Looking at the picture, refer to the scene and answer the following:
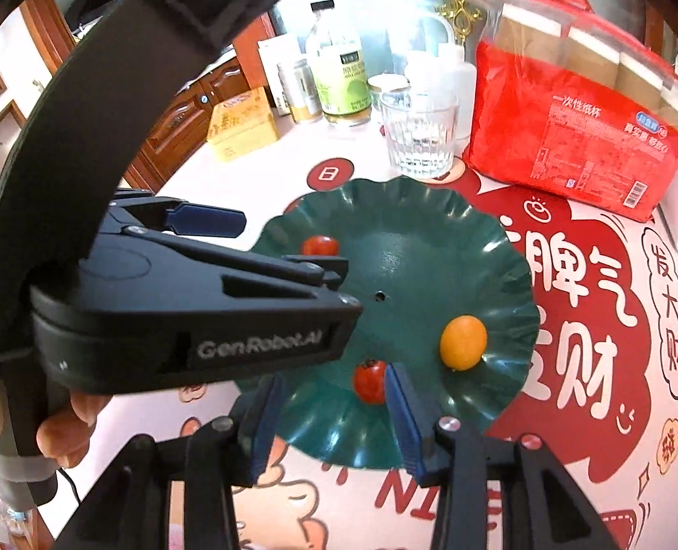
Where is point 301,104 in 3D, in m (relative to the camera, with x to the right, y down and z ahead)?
(-0.055, -0.261, 0.380)

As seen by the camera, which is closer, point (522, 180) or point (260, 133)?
point (522, 180)

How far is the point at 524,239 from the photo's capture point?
22.9 cm

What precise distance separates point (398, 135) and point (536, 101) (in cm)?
14.5

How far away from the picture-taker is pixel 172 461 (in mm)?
57

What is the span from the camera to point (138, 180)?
35.01 inches

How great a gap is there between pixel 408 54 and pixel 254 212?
30.3cm

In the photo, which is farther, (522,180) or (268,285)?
(522,180)

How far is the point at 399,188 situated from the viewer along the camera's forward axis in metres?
0.252

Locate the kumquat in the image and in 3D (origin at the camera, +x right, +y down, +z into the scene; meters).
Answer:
(463, 342), at (0.078, 0.041, 0.162)

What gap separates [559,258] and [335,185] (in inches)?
9.71

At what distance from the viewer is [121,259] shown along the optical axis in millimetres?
47

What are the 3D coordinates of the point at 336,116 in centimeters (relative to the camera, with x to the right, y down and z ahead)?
(-0.2, -22.7, 36.4)

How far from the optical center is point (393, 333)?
0.656 ft

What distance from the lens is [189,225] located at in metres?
0.142

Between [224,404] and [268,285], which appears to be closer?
[268,285]

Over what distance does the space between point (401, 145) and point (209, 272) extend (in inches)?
10.49

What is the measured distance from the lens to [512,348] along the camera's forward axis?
0.163 metres
